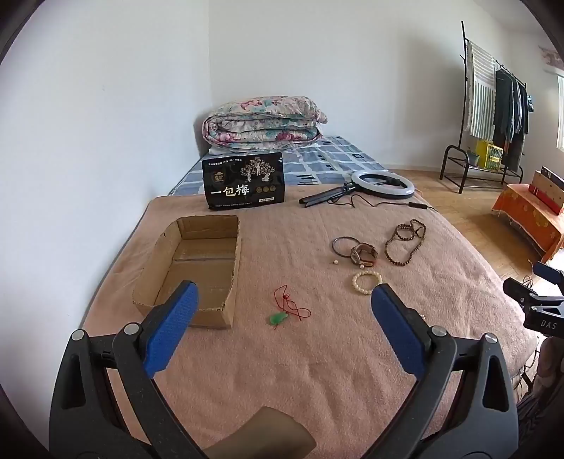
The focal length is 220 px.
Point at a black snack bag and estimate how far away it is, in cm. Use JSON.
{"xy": [241, 180], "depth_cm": 61.6}
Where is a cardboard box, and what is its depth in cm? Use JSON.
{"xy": [198, 249], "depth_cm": 47.5}
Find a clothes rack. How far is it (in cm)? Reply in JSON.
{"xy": [463, 161], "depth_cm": 148.8}
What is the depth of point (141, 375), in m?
0.04
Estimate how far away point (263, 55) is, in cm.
130.8
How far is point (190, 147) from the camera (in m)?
1.08
